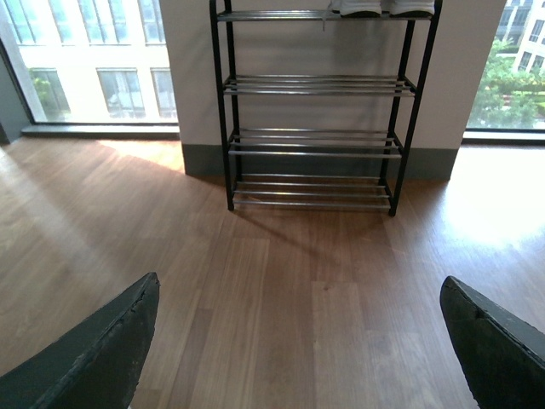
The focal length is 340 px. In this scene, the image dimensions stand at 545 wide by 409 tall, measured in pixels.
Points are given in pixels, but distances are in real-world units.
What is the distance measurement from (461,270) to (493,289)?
0.077 meters

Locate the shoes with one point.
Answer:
[359,8]

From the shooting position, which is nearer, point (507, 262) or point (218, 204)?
point (507, 262)

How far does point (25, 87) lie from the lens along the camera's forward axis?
1578 mm

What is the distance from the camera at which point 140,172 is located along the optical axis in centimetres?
128.2

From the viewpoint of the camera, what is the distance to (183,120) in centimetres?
122.1

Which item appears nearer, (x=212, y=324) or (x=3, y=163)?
(x=212, y=324)

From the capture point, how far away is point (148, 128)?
62.60 inches

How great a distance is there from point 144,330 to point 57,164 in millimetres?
1532

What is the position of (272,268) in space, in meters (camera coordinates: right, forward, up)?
(0.000, 0.834, -0.148)

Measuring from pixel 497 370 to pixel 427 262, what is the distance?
0.844 metres

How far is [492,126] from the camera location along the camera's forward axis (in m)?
1.482

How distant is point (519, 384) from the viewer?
0.071m

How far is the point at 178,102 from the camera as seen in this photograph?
1.188m

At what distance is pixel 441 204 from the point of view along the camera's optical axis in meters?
1.077

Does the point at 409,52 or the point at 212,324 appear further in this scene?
the point at 409,52

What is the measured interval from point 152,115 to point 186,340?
48.58 inches

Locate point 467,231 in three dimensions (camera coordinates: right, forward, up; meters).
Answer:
(0.553, 0.955, -0.065)
